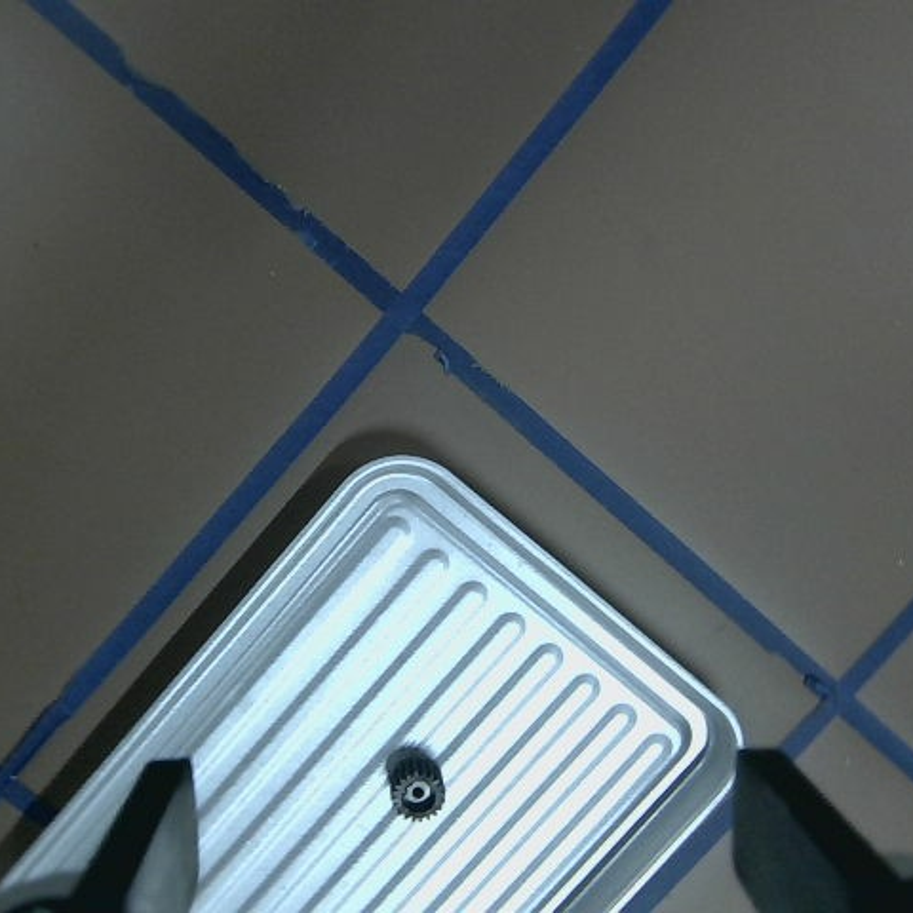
Give me the side offset to the ribbed silvery tray seen at [581, 590], measured from the fingertips. Measure in mm.
Answer:
right 59
How far forward until the jaws are level with the ribbed silvery tray seen at [581, 590]? Measure in mm. Number only.
Answer:
176
